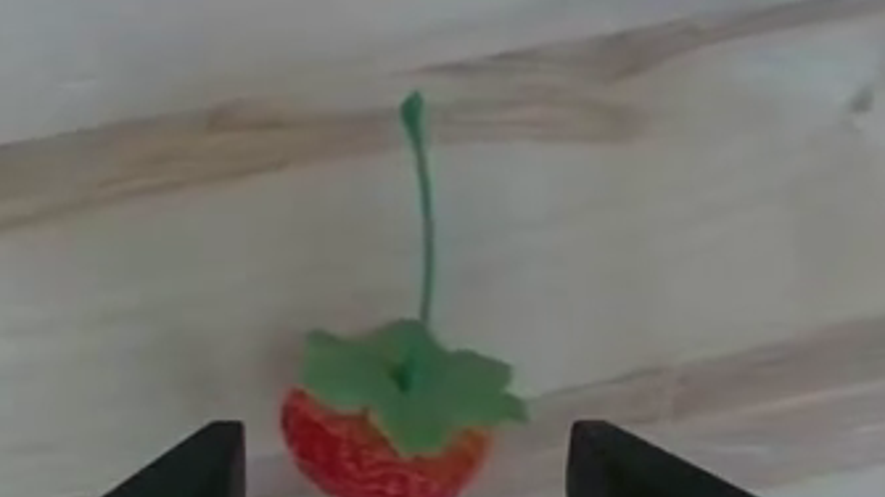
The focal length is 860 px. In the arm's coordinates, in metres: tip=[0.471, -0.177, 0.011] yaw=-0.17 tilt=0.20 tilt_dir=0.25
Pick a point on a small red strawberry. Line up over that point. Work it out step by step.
Small red strawberry: at (384, 434)
Where the gripper would land: (416, 465)
Error right in the image ≈ -0.004 m
Error up in the image ≈ 0.005 m
Image right, in the arm's axes = (cos(yaw), sin(yaw)) = (cos(-0.17), sin(-0.17)) = (0.986, -0.169)
Image up, in the arm's axes = (-sin(yaw), cos(yaw)) = (0.169, 0.986)
Move = error right × image right + error up × image up = -0.004 × (0.986, -0.169) + 0.005 × (0.169, 0.986) = (-0.003, 0.006) m
Target = tip + move = (0.471, -0.177) + (-0.003, 0.006) = (0.468, -0.171) m
Distance to move = √((-0.003)² + 0.006²) = 0.007 m
Already lined up (within 0.02 m)? 0.007 < 0.02, so yes
